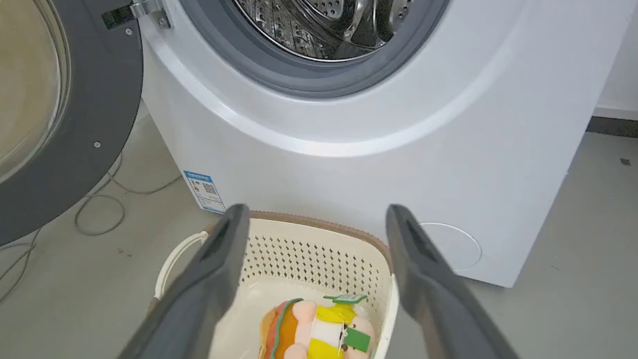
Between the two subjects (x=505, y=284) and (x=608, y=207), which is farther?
(x=608, y=207)

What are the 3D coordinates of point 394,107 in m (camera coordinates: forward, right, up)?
(0.414, 0.089, 0.086)

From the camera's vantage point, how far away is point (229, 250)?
3.55 inches

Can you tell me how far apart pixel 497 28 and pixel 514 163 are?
0.144m

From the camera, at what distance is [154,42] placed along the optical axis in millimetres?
488

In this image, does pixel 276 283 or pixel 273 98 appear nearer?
pixel 273 98

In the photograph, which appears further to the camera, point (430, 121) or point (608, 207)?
point (608, 207)

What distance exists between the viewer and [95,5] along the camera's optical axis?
395 mm

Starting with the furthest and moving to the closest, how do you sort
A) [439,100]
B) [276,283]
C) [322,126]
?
[276,283]
[322,126]
[439,100]

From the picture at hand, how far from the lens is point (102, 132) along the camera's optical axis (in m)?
0.453

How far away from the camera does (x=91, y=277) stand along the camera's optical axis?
0.680 meters

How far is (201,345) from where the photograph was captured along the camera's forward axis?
7.1cm

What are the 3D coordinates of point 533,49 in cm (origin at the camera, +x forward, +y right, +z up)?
(30.5, 18.7, 11.3)

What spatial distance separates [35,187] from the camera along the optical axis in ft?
1.381

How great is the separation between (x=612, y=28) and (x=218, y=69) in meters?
0.433

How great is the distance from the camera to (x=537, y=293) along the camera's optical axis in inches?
21.09

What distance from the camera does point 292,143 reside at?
0.509 metres

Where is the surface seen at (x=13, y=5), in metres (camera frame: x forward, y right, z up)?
(0.344, -0.318, 0.182)

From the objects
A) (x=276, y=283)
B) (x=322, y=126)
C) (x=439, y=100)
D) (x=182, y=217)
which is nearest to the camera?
(x=439, y=100)

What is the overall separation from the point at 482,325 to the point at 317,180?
459mm

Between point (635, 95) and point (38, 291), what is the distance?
1.315m

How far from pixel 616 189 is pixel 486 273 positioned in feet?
1.277

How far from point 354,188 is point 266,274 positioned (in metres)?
0.231
